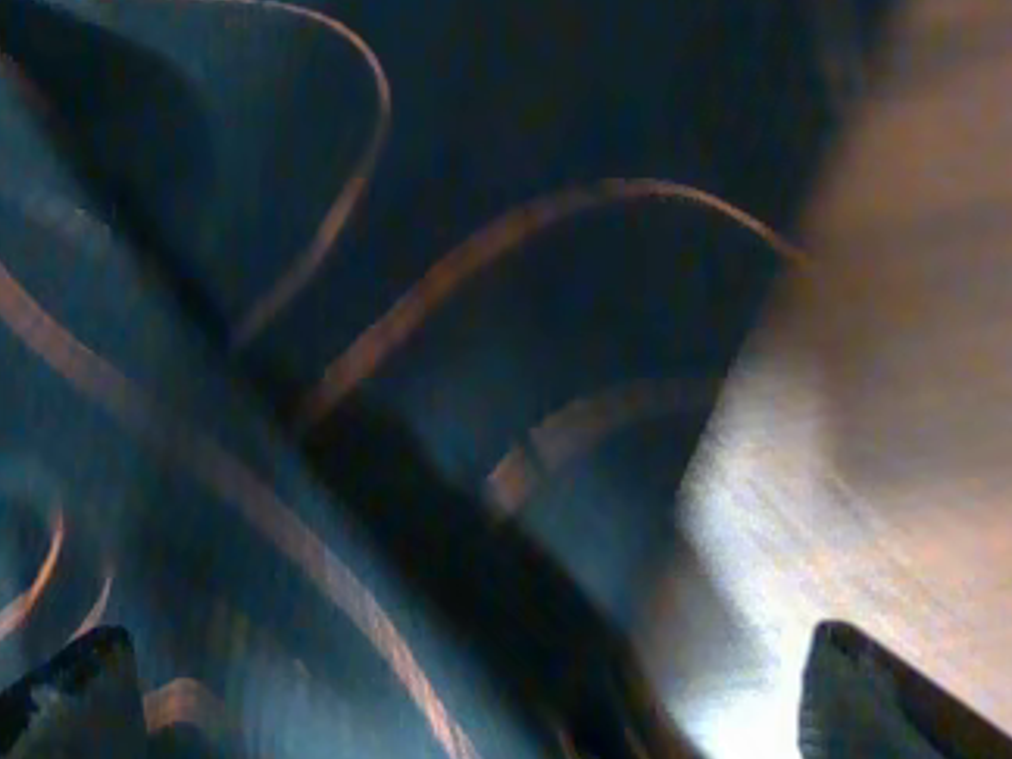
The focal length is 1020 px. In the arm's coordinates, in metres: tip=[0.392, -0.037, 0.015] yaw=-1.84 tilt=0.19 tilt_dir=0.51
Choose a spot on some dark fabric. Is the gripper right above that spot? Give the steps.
Dark fabric: at (132, 248)
Spot straight below the gripper: (498, 551)
Offset right in the picture: about -0.044 m
Offset up in the picture: about 0.037 m
Picture right, in the arm's axes = (cos(yaw), sin(yaw)) = (cos(-1.84), sin(-1.84)) = (-0.266, -0.964)
Picture up, in the arm's axes = (-sin(yaw), cos(yaw)) = (0.964, -0.266)
Move = offset right * picture right + offset up * picture up = -0.044 * (-0.266, -0.964) + 0.037 * (0.964, -0.266) = (0.047, 0.033) m
New position = tip + move = (0.392, -0.037) + (0.047, 0.033) = (0.439, -0.004) m
Distance to move = sqrt(0.047^2 + 0.033^2) = 0.057 m
Lined up (within 0.02 m)? 0.057 >= 0.02, so no
